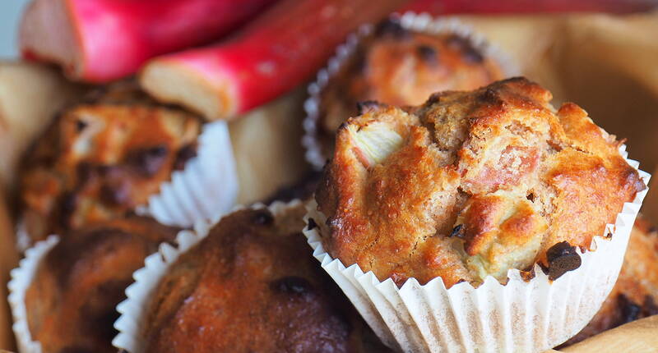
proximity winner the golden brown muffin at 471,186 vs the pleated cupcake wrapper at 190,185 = the golden brown muffin
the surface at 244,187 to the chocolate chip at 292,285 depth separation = 11.5 centimetres
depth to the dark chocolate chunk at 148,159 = 29.2 centimetres
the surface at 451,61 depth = 30.6 centimetres
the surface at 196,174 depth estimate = 29.9 centimetres
